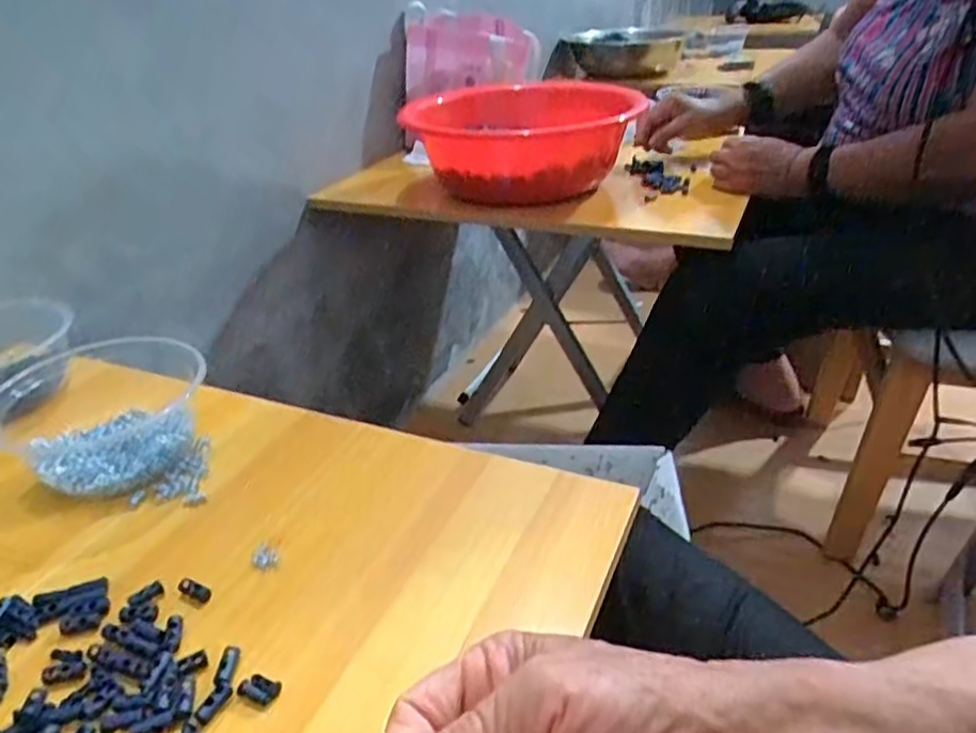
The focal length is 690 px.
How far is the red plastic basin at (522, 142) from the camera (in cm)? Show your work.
Edges: (397, 123), (647, 105)
Physical size ≈ 35.6 cm
Size in the image = sqrt((647 - 397)^2 + (123 - 105)^2) = 251 px
Depth = focal length * physical size / size in the image = 690 * 35.6 / 251 = 97.9 cm
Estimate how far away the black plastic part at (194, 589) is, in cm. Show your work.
Edges: (178, 583), (210, 599)
Physical size ≈ 2.0 cm
Size in the image = sqrt((210 - 178)^2 + (599 - 583)^2) = 36 px
Depth = focal length * physical size / size in the image = 690 * 2.0 / 36 = 38.3 cm
